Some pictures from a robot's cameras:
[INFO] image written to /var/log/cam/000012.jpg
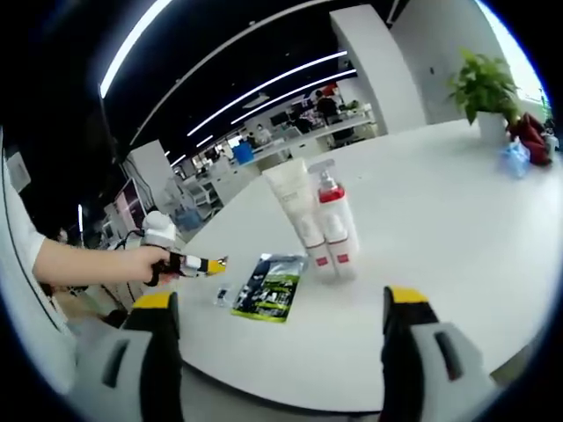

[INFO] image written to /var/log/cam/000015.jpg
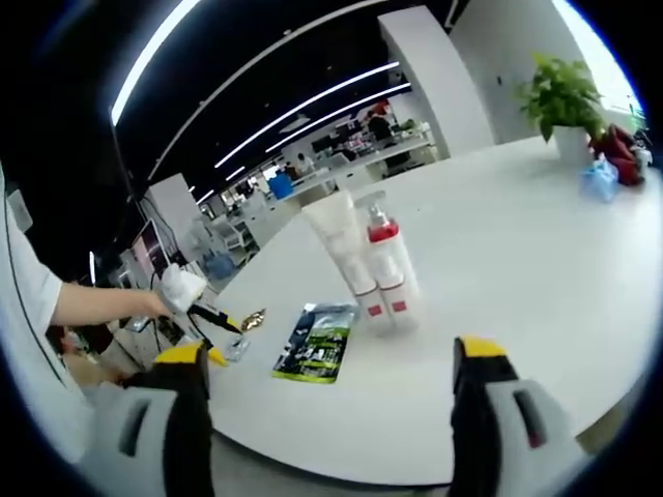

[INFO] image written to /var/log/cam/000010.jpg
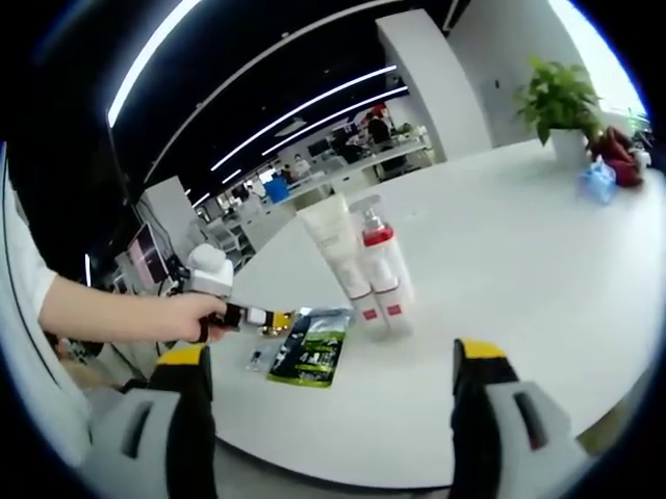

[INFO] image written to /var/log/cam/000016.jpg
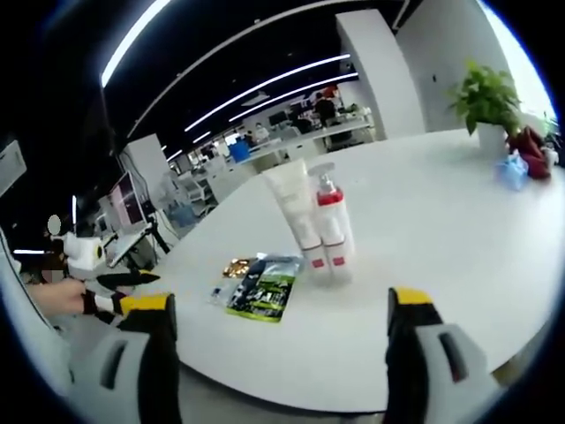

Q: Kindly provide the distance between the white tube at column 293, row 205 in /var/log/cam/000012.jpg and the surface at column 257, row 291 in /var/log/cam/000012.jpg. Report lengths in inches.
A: Around 6.8 inches.
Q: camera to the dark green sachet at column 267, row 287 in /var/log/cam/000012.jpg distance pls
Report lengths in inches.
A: The depth is 12.1 inches.
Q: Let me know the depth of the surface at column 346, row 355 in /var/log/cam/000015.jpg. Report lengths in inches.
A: Its depth is about 10.4 inches.
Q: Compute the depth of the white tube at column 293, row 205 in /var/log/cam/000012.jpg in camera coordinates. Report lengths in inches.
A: I'd estimate 10.1 inches.
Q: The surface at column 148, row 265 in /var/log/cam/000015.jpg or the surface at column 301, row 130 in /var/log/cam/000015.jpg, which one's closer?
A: The surface at column 148, row 265 in /var/log/cam/000015.jpg is closer to the camera.
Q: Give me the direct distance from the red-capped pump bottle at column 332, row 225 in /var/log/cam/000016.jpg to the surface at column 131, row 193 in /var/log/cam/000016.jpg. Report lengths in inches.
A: It comes to 29.9 inches.
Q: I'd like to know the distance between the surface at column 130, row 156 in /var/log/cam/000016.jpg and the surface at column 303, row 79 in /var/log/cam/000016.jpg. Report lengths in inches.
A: Straight line: 208.4 inches.
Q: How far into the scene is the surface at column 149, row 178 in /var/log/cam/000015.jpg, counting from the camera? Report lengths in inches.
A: About 126.5 inches from the camera.
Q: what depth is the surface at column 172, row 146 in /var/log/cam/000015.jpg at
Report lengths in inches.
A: 112.2 inches from the camera.
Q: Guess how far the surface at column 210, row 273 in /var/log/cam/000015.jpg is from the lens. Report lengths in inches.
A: It's roughly 137.5 inches from the lens.
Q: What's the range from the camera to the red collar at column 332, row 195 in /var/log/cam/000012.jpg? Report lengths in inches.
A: Depth: 9.4 inches.
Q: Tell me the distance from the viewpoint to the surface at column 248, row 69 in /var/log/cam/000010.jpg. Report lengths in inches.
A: The surface at column 248, row 69 in /var/log/cam/000010.jpg sits about 80.4 inches away.
